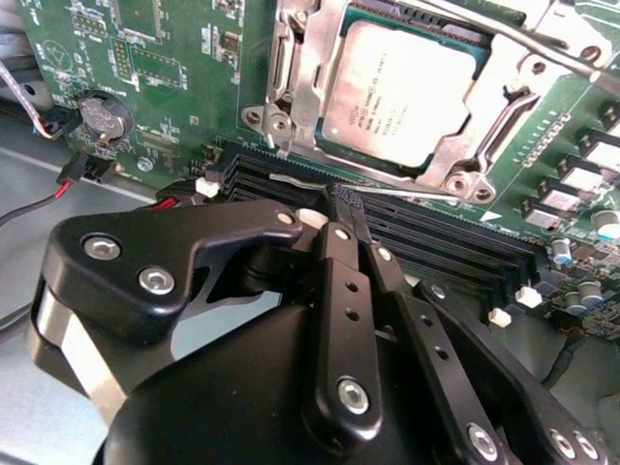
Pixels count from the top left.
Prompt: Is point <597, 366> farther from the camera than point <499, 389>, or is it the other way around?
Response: point <597, 366>

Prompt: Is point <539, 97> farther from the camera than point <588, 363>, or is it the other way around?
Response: point <588, 363>

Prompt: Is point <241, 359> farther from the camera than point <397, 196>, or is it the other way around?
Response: point <397, 196>

